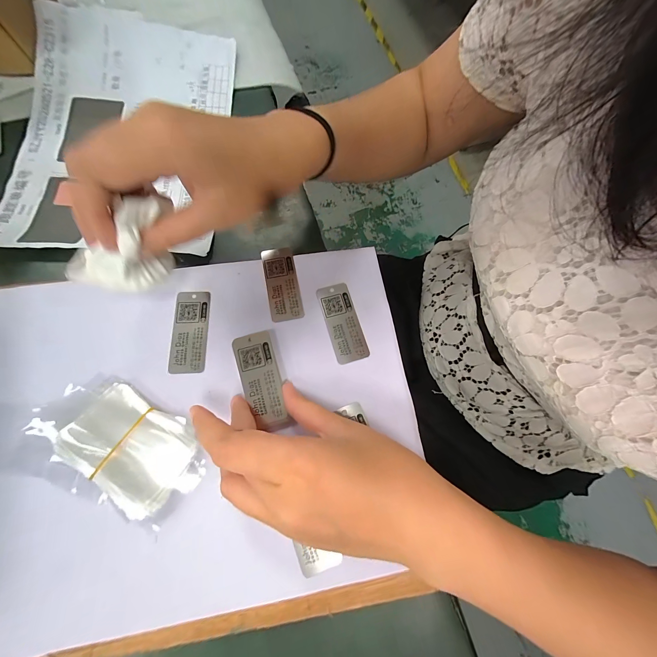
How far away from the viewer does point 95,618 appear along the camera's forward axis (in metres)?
0.179

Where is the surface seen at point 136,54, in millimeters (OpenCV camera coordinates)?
(-216, -308, 320)

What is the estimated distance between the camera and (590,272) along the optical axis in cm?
18.0

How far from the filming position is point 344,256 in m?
0.263

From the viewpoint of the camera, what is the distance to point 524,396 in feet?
0.986

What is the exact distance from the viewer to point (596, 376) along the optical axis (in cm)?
16.7

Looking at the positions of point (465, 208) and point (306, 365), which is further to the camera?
point (465, 208)

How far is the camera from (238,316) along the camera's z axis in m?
0.241

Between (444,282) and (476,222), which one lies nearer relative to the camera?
(476,222)

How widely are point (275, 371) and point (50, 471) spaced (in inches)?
6.57

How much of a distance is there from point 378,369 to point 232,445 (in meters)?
0.130

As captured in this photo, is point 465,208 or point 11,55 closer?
point 11,55

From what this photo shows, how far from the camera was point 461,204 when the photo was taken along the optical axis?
116.3 cm

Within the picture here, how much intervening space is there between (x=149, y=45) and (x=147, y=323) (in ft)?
1.084

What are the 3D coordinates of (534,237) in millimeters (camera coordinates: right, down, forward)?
(138, -61, 191)

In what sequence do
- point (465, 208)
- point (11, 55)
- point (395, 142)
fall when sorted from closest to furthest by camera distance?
1. point (395, 142)
2. point (11, 55)
3. point (465, 208)

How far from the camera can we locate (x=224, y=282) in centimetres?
25.1

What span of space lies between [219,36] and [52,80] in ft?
0.623

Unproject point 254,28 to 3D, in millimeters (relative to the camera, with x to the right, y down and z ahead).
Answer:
(-94, -382, 362)

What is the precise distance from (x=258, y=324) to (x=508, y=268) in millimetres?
198

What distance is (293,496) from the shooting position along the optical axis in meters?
0.138

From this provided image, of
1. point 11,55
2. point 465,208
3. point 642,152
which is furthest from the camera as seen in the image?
point 465,208

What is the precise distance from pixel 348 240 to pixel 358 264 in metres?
0.936
